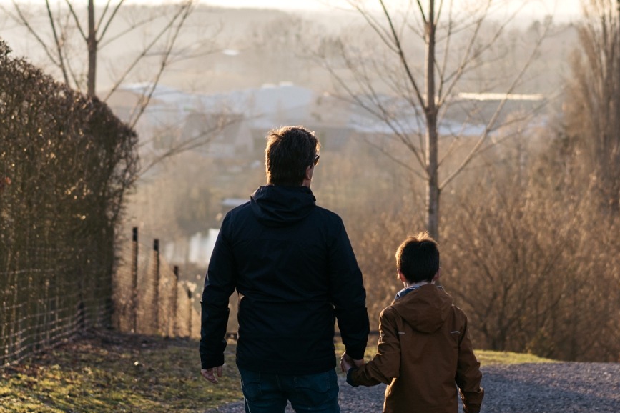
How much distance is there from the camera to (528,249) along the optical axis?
63.9ft

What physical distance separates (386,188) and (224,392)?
1247 inches

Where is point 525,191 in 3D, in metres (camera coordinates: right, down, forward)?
(3.93, -0.28, 21.19)

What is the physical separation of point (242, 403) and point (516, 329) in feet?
33.8

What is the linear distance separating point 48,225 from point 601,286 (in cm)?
1163

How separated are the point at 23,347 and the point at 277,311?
6566 millimetres

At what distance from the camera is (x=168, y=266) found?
20.8 meters

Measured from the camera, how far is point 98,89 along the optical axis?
17815 millimetres

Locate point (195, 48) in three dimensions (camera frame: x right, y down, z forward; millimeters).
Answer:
(-1837, -2561, 19142)

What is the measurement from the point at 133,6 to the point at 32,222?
7243 millimetres

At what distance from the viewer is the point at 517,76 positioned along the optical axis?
17652 millimetres

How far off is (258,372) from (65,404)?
4.66m

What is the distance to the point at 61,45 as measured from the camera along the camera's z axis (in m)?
16.7

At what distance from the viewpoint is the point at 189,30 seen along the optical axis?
63.2 ft

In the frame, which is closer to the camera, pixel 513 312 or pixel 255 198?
pixel 255 198

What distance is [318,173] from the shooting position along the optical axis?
176 ft

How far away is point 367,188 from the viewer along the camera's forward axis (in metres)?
48.3

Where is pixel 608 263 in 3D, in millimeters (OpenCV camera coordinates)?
(5245, 1000, 20376)

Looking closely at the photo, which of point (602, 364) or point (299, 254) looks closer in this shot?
point (299, 254)

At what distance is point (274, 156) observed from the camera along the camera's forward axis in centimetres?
498

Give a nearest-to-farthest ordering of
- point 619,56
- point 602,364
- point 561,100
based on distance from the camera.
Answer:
point 602,364
point 619,56
point 561,100

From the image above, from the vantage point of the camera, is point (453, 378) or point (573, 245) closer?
point (453, 378)

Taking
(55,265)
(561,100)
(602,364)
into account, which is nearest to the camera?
(55,265)
